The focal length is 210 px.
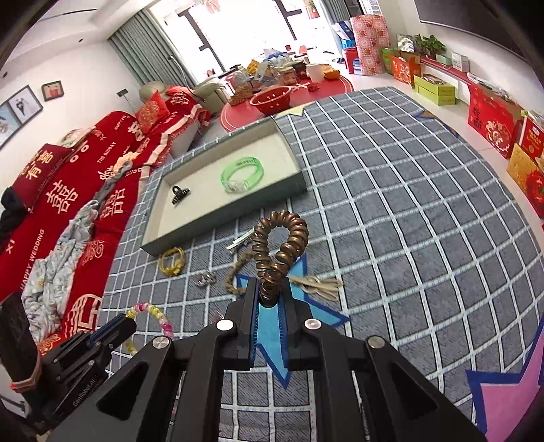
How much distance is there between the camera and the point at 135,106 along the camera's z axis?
213.5cm

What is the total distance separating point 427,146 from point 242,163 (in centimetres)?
32.1

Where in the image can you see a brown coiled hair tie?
(282, 245)

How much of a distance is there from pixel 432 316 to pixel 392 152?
0.23 meters

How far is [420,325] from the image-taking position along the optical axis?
0.443ft

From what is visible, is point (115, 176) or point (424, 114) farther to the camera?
point (115, 176)

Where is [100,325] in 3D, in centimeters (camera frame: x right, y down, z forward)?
(-34.6, 19.4, 30.1)

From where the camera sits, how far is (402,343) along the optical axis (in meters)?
0.14

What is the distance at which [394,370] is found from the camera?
0.05 m

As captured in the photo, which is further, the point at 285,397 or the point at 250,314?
the point at 285,397

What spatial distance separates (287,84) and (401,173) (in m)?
1.00

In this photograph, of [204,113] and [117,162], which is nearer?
[117,162]

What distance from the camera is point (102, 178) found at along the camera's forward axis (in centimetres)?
126.2

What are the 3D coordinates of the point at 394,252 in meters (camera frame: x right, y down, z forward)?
(0.131, 0.020, 0.184)

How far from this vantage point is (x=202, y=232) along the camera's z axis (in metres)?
0.31

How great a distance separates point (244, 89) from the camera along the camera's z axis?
97.5 centimetres

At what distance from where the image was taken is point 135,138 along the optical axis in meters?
1.66

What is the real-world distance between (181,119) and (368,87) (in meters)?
1.83
